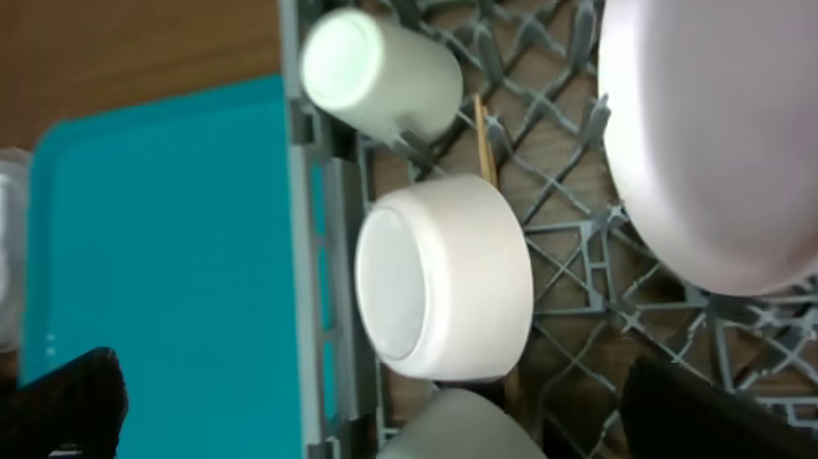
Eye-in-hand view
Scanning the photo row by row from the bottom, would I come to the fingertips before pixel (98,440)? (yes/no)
No.
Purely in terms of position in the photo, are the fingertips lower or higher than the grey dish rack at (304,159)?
In the photo, the fingertips appear lower than the grey dish rack at (304,159).
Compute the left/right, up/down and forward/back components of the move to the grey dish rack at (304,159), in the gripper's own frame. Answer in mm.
The fingertips will meet the grey dish rack at (304,159) after a gripper-frame move of 40 mm to the left, 39 mm down and 207 mm forward.
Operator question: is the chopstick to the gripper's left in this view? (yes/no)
no
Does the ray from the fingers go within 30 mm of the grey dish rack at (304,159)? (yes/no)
no
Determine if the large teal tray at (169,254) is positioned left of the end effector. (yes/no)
yes
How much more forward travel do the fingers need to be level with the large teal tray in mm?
About 300 mm.
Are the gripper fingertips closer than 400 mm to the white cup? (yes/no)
yes
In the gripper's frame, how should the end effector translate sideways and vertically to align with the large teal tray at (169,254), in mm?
Move the gripper 171 mm to the left and 161 mm down.
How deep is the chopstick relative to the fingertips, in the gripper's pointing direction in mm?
That'd be 243 mm.
